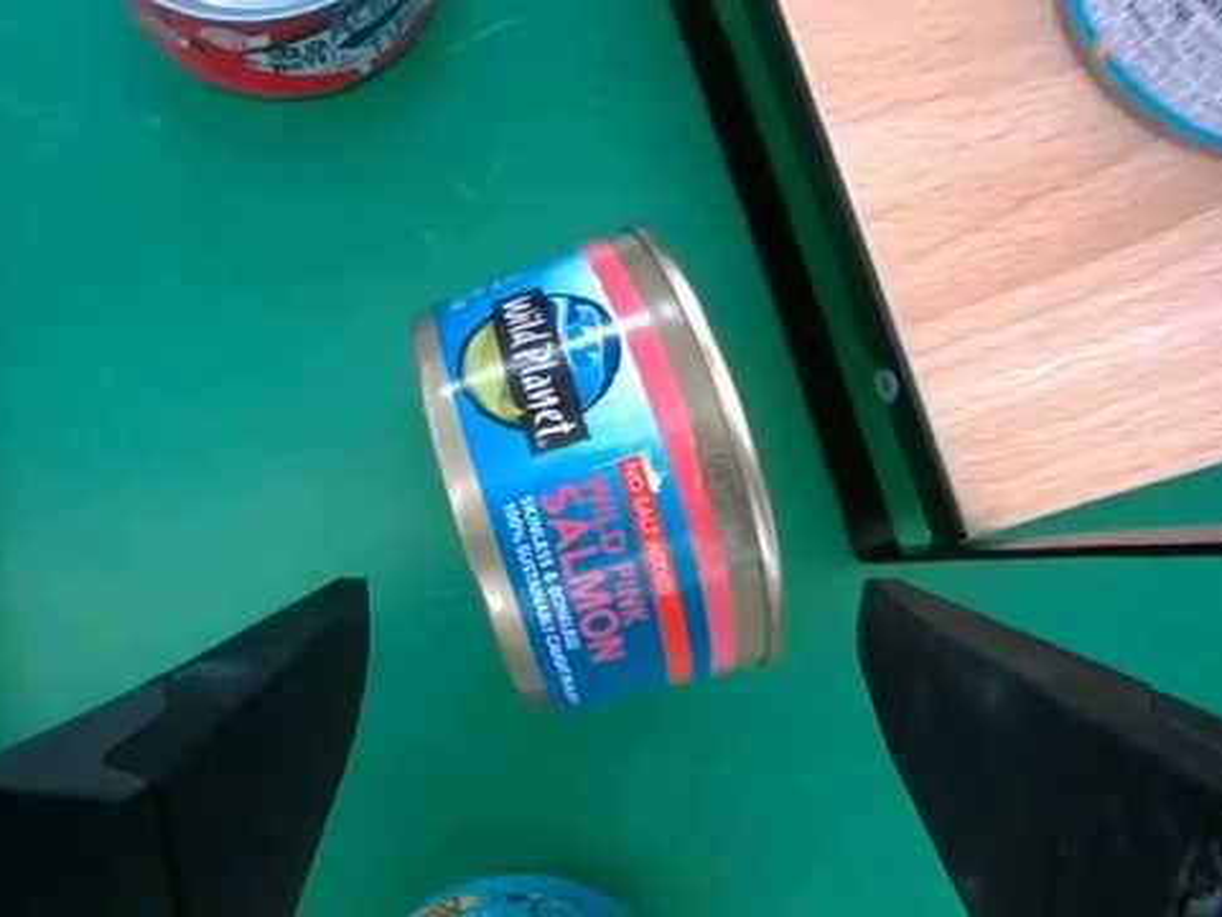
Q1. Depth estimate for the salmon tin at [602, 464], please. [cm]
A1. 12.1 cm

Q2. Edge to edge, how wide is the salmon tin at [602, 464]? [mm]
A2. 45 mm

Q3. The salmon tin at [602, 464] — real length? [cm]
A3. 7.2 cm

